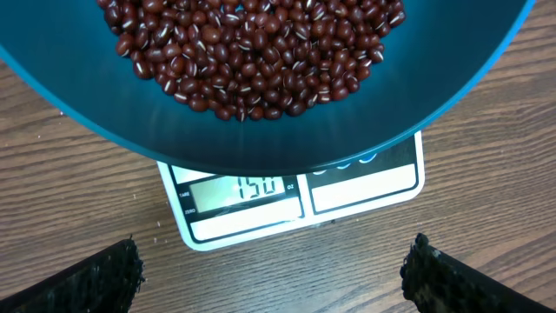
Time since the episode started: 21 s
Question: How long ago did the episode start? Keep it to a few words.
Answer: 21 seconds

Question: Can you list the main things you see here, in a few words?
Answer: Beans, blue bowl, digital scale, wooden surface, black gripper tips

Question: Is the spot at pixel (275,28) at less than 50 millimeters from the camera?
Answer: No

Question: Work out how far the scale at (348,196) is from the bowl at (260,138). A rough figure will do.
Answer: 84 millimeters

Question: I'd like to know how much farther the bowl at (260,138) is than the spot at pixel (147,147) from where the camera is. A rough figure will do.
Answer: 35 millimeters

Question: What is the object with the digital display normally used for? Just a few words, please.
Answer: Weighing things

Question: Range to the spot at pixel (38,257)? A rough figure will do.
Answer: 174 millimeters

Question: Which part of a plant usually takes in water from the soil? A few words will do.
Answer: The roots

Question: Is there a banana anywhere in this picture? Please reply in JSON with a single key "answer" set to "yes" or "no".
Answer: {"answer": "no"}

